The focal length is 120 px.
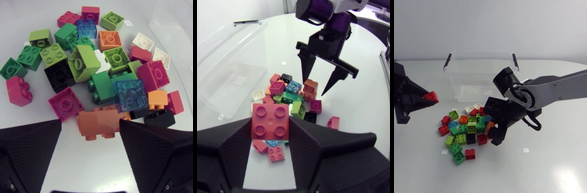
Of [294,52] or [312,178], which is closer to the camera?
[312,178]

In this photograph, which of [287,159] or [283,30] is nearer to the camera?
[287,159]

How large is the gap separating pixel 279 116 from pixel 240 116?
10.44 inches

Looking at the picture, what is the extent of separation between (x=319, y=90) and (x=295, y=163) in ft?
0.991

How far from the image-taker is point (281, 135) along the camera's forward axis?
93 mm

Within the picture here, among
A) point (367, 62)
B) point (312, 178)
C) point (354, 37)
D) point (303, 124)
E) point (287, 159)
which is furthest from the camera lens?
point (354, 37)

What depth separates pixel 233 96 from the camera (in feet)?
0.953

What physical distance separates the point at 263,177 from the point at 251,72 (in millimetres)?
284

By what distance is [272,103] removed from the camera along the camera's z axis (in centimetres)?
30.6

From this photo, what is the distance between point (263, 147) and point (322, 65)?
13.46 inches

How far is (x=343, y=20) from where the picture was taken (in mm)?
193

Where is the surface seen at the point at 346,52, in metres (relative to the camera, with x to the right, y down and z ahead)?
(0.246, -0.186, 0.483)

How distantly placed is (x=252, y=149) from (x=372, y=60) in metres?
0.569

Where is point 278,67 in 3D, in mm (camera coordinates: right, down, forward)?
(-53, -108, 437)

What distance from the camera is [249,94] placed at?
364mm

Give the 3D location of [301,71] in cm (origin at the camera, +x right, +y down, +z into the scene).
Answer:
(2.9, -8.8, 42.0)

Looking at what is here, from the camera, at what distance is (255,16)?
32.54 inches

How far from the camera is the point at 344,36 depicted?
0.210 meters

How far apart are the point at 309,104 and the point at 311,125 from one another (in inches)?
10.32

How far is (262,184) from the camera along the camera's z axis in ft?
0.701

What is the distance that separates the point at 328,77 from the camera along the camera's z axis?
39.8cm

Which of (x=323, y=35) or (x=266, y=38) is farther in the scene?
(x=266, y=38)

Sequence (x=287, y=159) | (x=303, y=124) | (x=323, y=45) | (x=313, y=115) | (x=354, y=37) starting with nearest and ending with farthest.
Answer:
1. (x=303, y=124)
2. (x=323, y=45)
3. (x=287, y=159)
4. (x=313, y=115)
5. (x=354, y=37)
